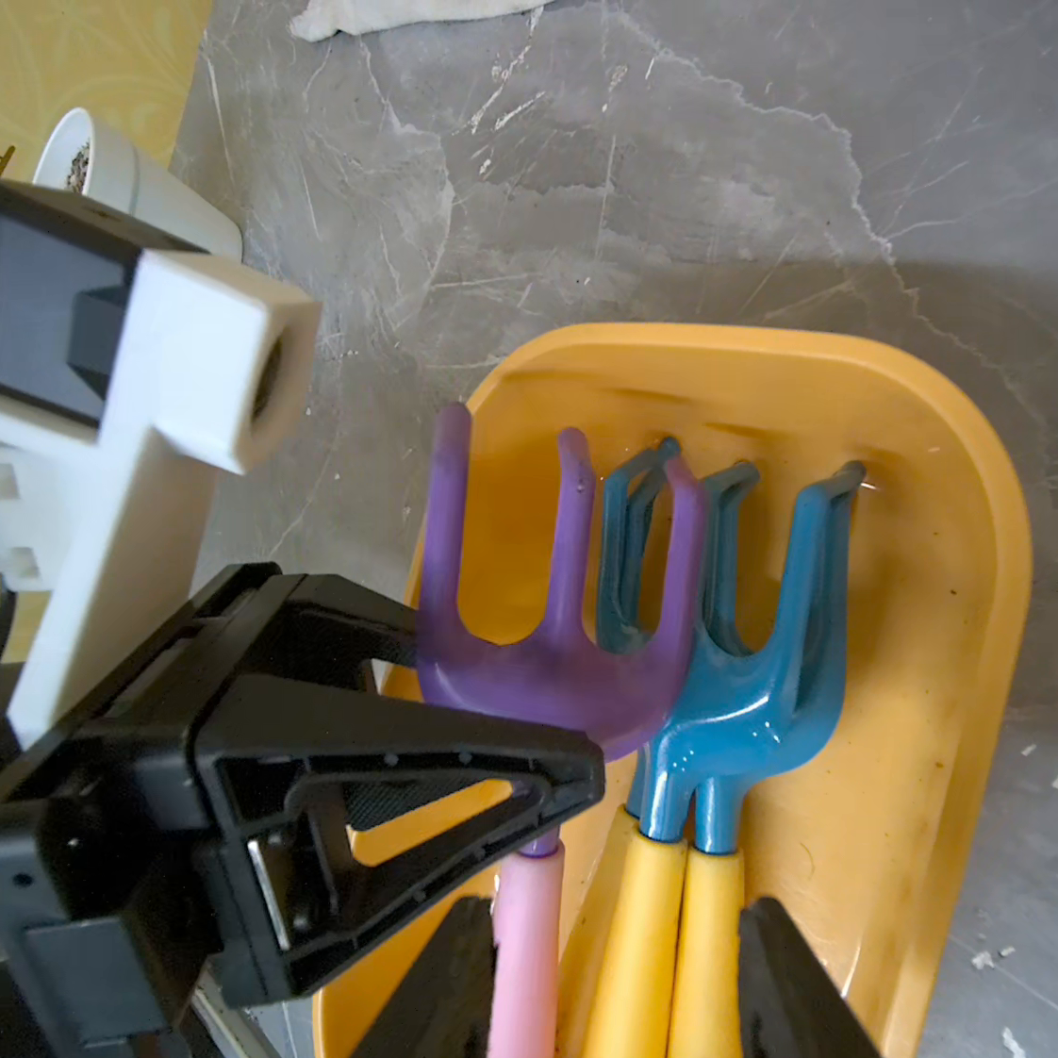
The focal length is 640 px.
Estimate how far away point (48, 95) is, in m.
0.496
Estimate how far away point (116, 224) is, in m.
0.110
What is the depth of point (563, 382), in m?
0.206
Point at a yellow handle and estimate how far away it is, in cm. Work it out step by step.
Location: (625, 1031)
Edges: (599, 982), (671, 991)
Apparent size = sqrt((671 - 599)^2 + (991 - 982)^2) = 73 px
Real size ≈ 2.1 cm
Depth = focal length * real size / apparent size = 640 * 2.1 / 73 = 18.4 cm
